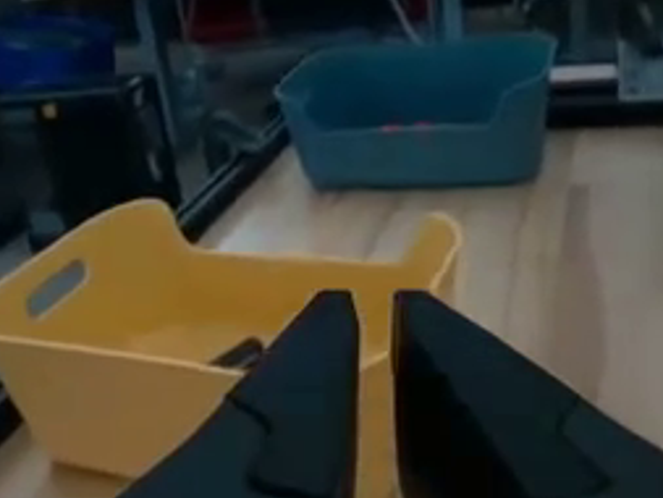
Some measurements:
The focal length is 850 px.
Pretend the robot grabs the teal bin at <449, 93> and brings it to the yellow bin at <106, 326>. Does the gripper carry it left or right in the frame?
Options: left | right
Answer: left
Does sliding the teal bin at <449, 93> across to the yellow bin at <106, 326> bring it closer to the camera or take it farther from the camera?
Options: closer | farther
Answer: closer
In terms of width, is the teal bin at <449, 93> larger than 0.1 meters?
Options: Yes | No
Answer: Yes
To get to the yellow bin at <106, 326>, does the teal bin at <449, 93> need to travel up or down in the frame?
Options: down | up
Answer: down
